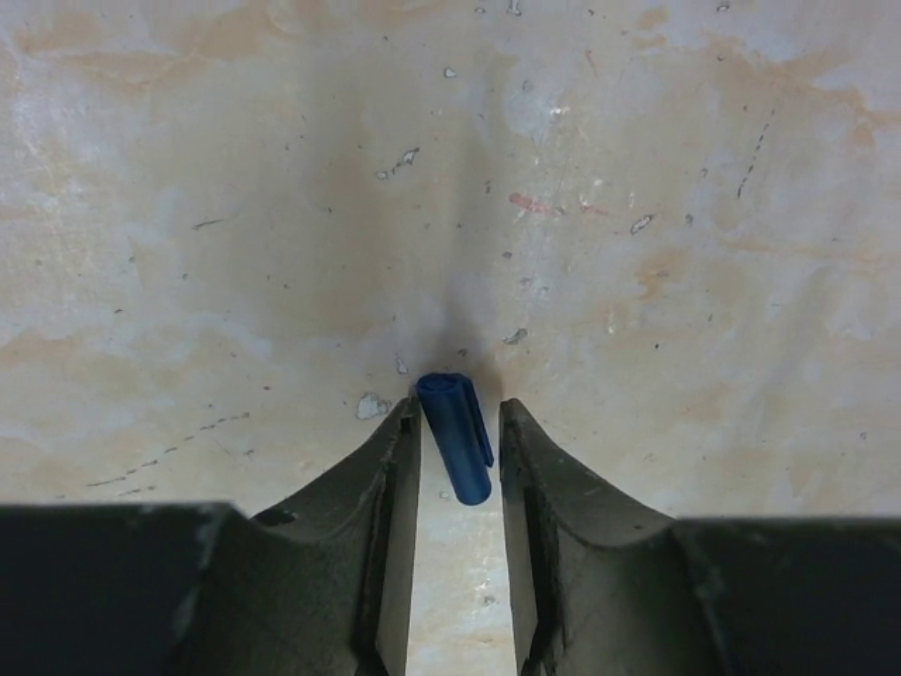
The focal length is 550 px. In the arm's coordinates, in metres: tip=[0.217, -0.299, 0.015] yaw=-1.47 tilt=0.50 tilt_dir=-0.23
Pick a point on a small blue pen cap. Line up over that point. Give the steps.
Small blue pen cap: at (445, 395)
Going straight down, the gripper lands at: (461, 409)
Error right in the picture: about -0.005 m
Error up in the picture: about 0.009 m
Picture right, in the arm's axes = (cos(yaw), sin(yaw)) = (cos(-1.47), sin(-1.47)) = (0.101, -0.995)
Picture up, in the arm's axes = (-sin(yaw), cos(yaw)) = (0.995, 0.101)
Move = error right * picture right + error up * picture up = -0.005 * (0.101, -0.995) + 0.009 * (0.995, 0.101) = (0.008, 0.006) m
New position = tip + move = (0.217, -0.299) + (0.008, 0.006) = (0.225, -0.293) m
Length of the move = sqrt(0.008^2 + 0.006^2) = 0.010 m
Lined up to begin with (within 0.02 m)? 0.010 < 0.02, so yes
